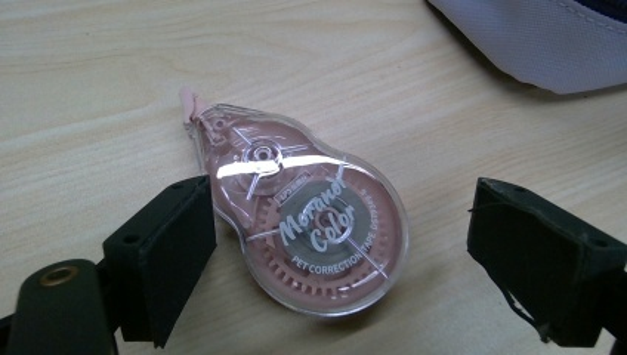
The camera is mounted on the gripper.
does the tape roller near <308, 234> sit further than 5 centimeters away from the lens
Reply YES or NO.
YES
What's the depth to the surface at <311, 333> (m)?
About 0.096 meters
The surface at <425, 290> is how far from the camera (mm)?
About 104 millimeters
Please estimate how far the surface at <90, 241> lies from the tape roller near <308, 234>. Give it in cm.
About 6.9 centimeters
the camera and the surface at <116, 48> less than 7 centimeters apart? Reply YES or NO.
NO
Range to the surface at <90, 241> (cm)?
About 10.1 centimeters
